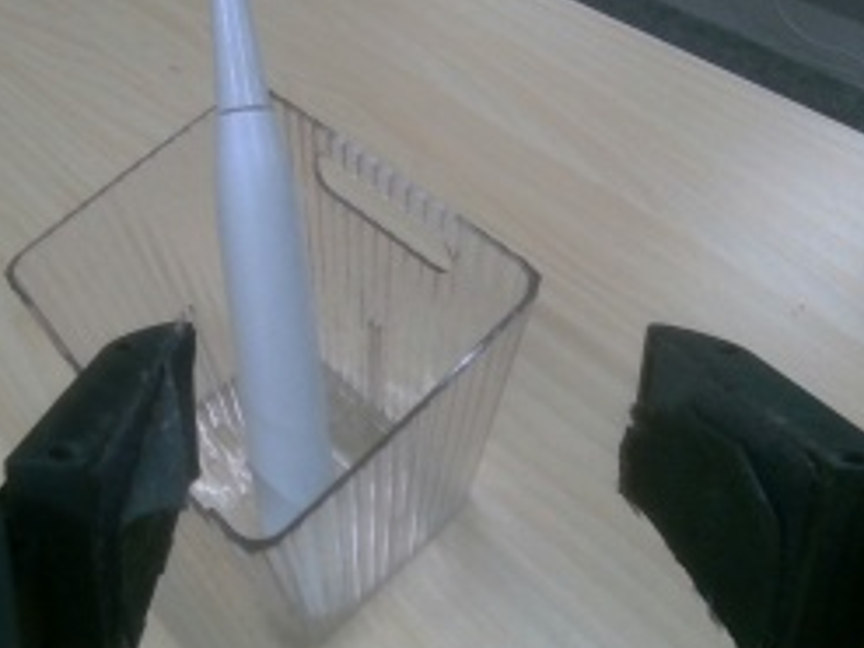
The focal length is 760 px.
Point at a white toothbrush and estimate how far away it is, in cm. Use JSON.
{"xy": [260, 285], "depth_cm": 21.1}
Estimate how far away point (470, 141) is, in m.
0.376
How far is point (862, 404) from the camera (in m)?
0.279
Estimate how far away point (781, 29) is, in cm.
142.7
